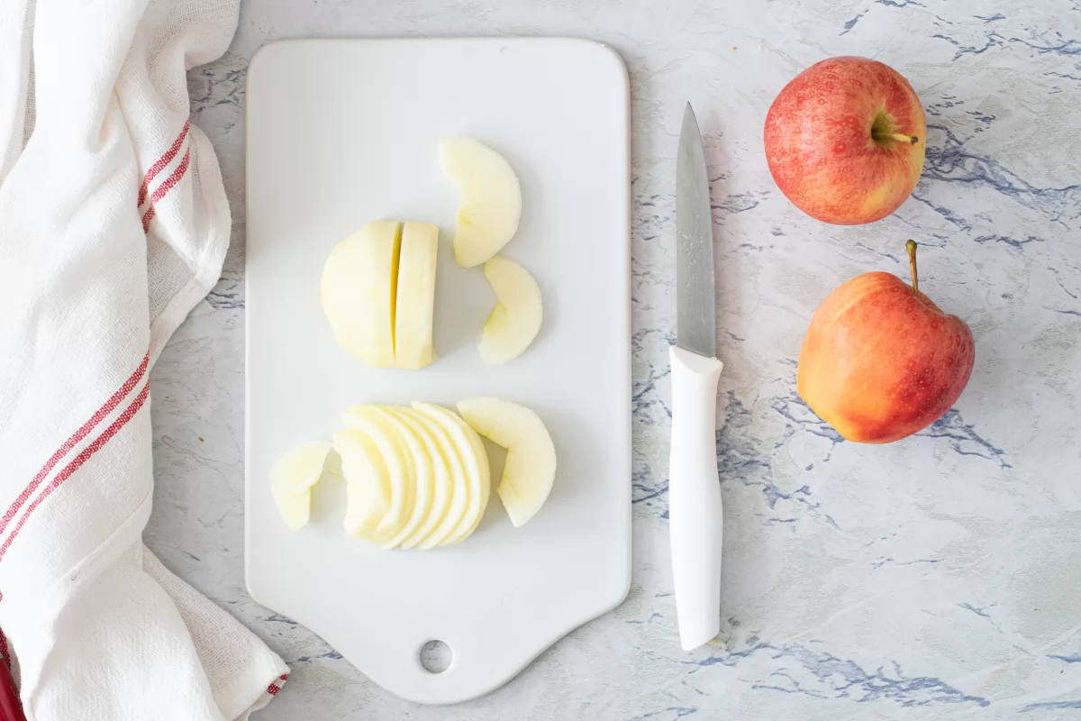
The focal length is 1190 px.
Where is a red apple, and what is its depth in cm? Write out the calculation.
Location: (882, 359)
Endpoints: (811, 408), (956, 315)
Apparent size = √((956 − 811)² + (408 − 315)²) = 172 px
Actual size ≈ 6.6 cm
Distance from the camera = focal length × actual size / apparent size = 1190 × 6.6 / 172 = 45.7 cm
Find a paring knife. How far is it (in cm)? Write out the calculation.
Location: (694, 406)
Endpoints: (690, 107), (694, 648)
Apparent size = √((694 − 690)² + (648 − 107)²) = 541 px
Actual size ≈ 21.9 cm
Distance from the camera = focal length × actual size / apparent size = 1190 × 21.9 / 541 = 48.2 cm
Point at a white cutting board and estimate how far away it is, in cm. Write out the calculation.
Location: (568, 374)
Endpoints: (433, 44), (455, 698)
Apparent size = √((455 − 433)² + (698 − 44)²) = 654 px
Actual size ≈ 27.1 cm
Distance from the camera = focal length × actual size / apparent size = 1190 × 27.1 / 654 = 49.3 cm
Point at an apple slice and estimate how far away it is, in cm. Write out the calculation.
Location: (415, 296)
Endpoints: (411, 368), (420, 223)
Apparent size = √((420 − 411)² + (368 − 223)²) = 145 px
Actual size ≈ 5.7 cm
Distance from the camera = focal length × actual size / apparent size = 1190 × 5.7 / 145 = 46.8 cm
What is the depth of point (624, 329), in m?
0.491
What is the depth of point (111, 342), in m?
0.468
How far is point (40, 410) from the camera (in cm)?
46.4
